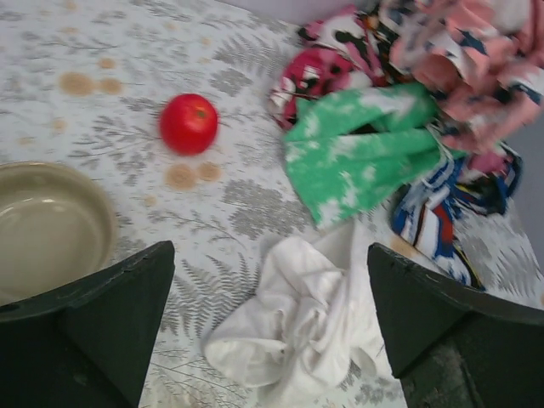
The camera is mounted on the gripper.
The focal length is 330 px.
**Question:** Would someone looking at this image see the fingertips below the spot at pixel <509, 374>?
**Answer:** no

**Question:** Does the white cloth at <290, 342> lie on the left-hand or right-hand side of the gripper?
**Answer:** right

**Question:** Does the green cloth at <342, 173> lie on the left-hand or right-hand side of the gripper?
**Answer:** right

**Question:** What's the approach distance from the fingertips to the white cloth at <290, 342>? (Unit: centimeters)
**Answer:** 4.0

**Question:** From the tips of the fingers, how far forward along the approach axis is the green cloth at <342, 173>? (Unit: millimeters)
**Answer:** 310

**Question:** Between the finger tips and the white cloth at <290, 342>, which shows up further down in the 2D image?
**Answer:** the white cloth at <290, 342>

